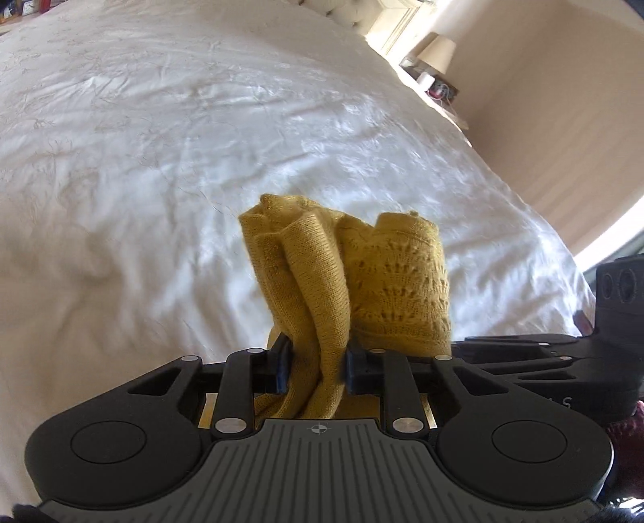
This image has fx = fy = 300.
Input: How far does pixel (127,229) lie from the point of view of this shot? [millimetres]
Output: 254 mm
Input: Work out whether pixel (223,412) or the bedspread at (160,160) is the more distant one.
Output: the bedspread at (160,160)
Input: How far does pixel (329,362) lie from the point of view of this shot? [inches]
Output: 5 in
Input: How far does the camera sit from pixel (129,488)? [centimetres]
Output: 4 cm
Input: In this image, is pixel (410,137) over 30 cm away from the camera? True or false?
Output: true
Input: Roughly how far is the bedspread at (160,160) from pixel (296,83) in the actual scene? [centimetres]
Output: 48 cm
